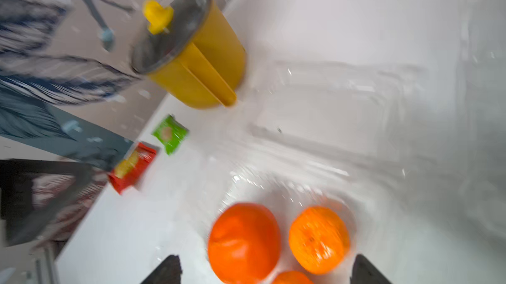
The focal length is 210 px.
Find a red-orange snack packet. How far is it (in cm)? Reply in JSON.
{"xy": [129, 169], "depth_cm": 40.3}
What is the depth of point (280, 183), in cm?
28.1
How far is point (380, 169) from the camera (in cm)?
23.3
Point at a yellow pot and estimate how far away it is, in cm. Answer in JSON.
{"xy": [188, 52], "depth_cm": 28.3}
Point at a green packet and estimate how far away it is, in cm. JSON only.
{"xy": [171, 133], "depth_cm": 41.1}
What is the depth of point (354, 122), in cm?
26.6
